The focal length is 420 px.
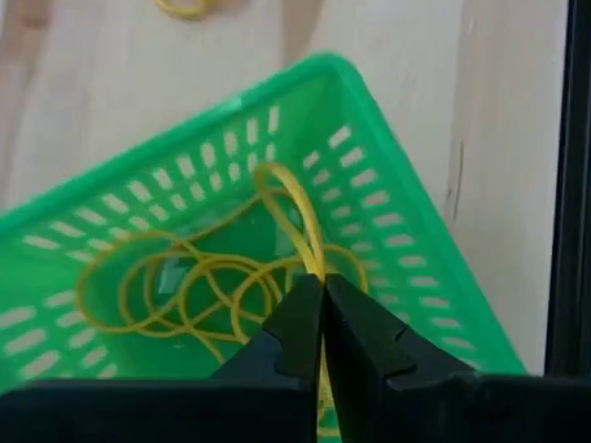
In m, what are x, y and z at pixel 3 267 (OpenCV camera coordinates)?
(-0.074, 0.012, 0.103)

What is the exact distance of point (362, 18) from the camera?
0.560 ft

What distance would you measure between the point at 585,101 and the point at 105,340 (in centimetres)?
21.8

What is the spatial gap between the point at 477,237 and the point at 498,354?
74 mm

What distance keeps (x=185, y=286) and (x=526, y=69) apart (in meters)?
0.169

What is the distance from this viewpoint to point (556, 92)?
18.5 centimetres

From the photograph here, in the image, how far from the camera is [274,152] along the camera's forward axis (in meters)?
0.142

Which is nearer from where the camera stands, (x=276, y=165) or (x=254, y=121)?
(x=254, y=121)

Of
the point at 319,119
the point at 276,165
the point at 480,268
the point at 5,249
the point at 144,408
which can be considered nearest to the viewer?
the point at 144,408

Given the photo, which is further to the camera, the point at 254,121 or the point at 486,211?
the point at 486,211

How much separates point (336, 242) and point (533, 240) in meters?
0.087

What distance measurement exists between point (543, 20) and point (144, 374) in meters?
0.220

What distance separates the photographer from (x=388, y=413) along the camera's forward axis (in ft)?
0.191

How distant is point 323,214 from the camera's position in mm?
159

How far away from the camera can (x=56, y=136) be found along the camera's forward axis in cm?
14.7

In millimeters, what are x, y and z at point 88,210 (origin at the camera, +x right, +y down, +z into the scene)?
(-53, -3, 105)

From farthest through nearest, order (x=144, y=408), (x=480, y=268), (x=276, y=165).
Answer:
(x=480, y=268)
(x=276, y=165)
(x=144, y=408)

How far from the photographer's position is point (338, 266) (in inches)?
6.28

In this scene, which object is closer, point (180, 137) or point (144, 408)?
point (144, 408)

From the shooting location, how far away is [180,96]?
0.512 feet

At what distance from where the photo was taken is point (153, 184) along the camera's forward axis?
0.112 metres

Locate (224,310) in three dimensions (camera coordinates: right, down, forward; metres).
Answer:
(-0.026, 0.032, 0.151)

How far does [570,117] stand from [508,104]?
30 mm
